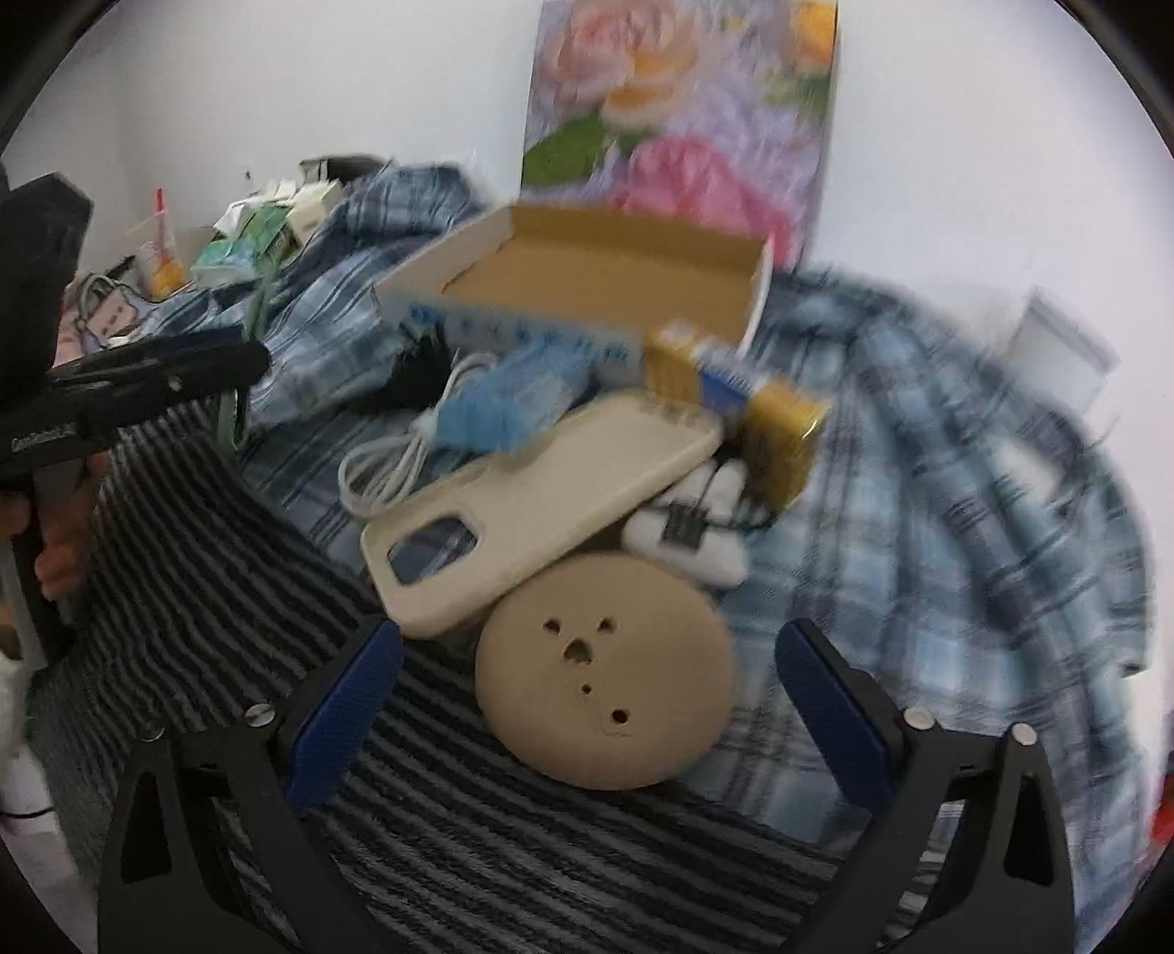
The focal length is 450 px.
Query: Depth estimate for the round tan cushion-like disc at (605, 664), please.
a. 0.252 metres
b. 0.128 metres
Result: b. 0.128 metres
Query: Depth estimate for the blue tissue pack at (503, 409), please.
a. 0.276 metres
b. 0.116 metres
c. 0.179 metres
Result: c. 0.179 metres
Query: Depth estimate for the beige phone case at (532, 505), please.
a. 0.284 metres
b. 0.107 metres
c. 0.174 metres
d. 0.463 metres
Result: c. 0.174 metres
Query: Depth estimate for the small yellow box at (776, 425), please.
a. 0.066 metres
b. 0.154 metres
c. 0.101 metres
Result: b. 0.154 metres
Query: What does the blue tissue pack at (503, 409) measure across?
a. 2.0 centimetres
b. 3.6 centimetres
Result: b. 3.6 centimetres
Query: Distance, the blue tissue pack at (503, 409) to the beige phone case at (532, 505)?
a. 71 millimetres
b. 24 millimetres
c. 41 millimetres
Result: c. 41 millimetres
